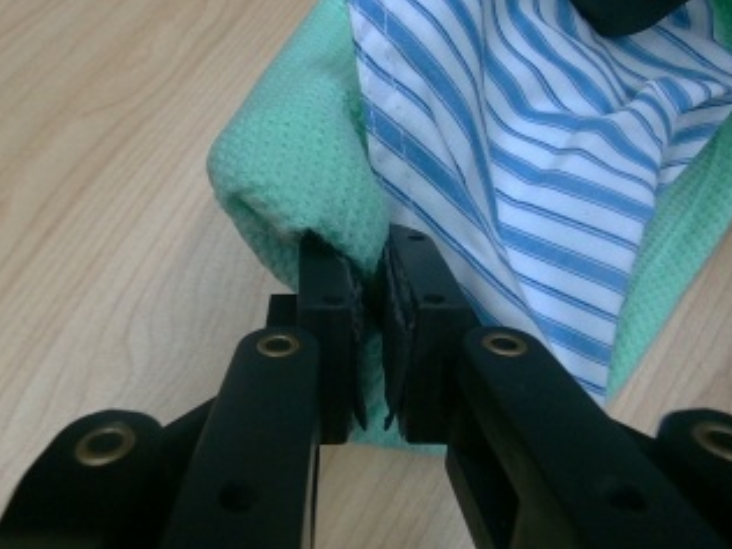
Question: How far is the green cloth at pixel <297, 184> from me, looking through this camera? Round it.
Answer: about 10 centimetres

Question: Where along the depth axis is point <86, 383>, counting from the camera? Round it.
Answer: about 15 centimetres

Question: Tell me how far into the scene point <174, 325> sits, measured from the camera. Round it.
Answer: about 16 centimetres

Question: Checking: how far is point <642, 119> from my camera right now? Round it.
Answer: about 17 centimetres

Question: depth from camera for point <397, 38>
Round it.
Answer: about 11 centimetres

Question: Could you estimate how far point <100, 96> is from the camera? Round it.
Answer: about 19 centimetres

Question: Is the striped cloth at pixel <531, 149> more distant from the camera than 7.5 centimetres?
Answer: yes

